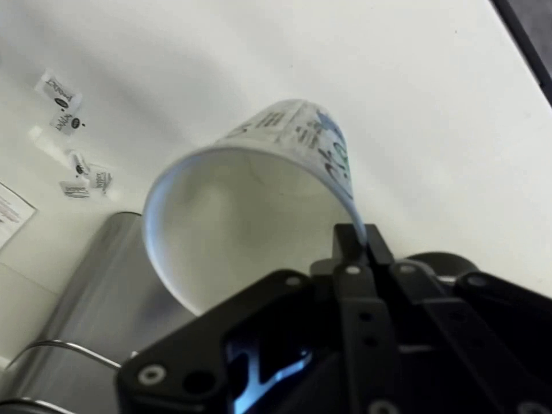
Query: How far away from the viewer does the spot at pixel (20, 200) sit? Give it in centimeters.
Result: ~46.6 centimeters
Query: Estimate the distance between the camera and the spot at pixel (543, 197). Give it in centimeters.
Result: ~39.8 centimeters
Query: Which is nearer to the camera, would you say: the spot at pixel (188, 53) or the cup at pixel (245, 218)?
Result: The cup at pixel (245, 218)
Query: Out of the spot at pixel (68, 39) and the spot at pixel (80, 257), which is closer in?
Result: The spot at pixel (68, 39)
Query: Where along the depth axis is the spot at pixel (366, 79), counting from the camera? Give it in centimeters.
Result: ~34.9 centimeters
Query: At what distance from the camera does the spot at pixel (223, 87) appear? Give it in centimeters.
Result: ~36.7 centimeters
